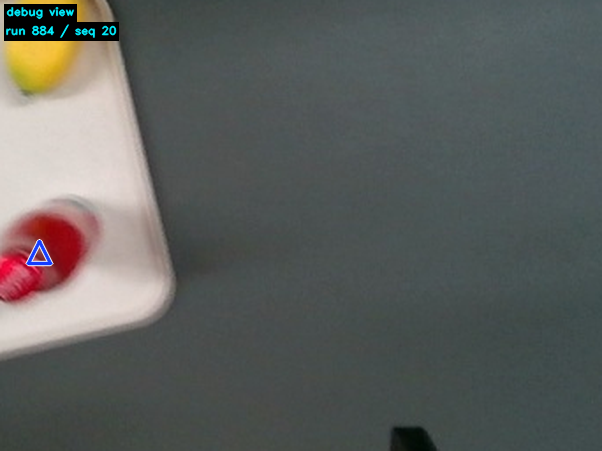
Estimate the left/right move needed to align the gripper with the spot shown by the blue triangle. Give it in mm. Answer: 104 left
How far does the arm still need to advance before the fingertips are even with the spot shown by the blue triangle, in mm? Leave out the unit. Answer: 254
